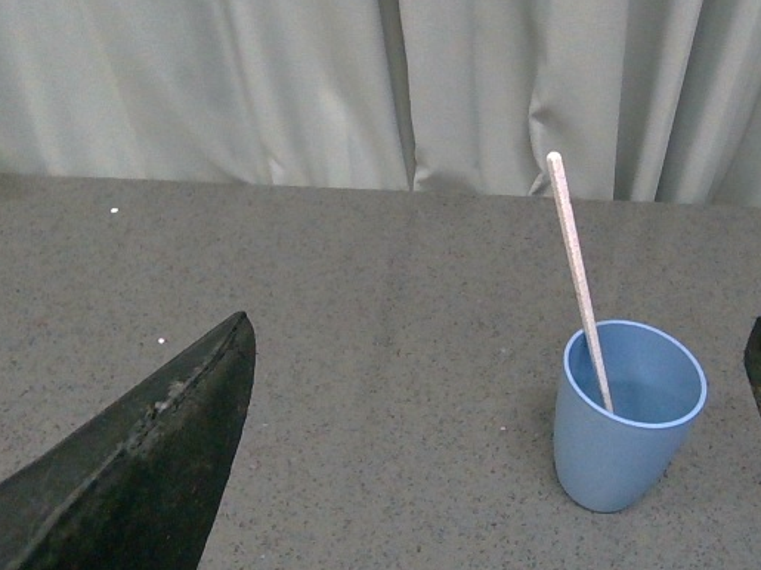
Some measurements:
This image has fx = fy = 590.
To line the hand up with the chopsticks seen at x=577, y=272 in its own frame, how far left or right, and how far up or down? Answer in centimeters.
right by 6.2 cm, down by 11.1 cm
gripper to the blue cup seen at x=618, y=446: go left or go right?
right
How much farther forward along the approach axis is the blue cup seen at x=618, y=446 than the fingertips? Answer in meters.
0.138 m
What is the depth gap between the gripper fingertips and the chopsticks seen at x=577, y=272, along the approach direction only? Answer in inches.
7.1 in
